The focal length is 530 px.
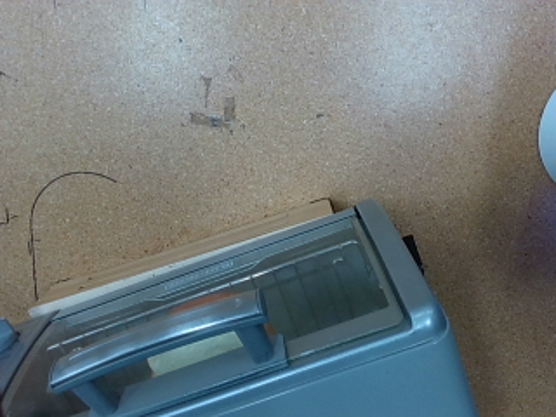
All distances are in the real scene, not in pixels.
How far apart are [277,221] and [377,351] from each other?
226 mm

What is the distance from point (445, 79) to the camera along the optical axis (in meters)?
0.515

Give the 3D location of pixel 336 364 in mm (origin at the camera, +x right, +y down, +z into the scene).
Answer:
(29, 92, 314)

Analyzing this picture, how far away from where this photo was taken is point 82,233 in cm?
55.0

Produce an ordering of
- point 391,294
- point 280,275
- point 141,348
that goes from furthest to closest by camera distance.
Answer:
1. point 280,275
2. point 391,294
3. point 141,348

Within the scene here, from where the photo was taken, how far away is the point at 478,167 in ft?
1.755

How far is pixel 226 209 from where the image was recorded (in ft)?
1.786

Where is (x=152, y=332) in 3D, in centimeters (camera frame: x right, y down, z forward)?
(-7.6, 7.1, 30.2)

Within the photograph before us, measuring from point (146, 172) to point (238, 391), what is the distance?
284mm

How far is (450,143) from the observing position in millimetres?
529

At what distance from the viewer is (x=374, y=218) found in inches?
16.69

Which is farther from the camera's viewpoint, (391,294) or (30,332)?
(30,332)

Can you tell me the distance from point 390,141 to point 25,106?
35.9 cm

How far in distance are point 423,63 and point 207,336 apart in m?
0.346

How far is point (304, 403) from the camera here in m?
0.319

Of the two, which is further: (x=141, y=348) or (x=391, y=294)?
(x=391, y=294)

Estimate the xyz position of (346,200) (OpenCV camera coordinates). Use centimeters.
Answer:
(6.1, -0.7, 54.2)

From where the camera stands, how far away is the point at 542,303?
1.867 ft

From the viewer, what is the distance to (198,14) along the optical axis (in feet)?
1.647

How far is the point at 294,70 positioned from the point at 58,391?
34.4cm

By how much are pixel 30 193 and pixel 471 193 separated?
446mm

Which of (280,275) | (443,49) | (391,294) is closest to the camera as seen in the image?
(391,294)

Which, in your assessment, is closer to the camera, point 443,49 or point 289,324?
point 289,324
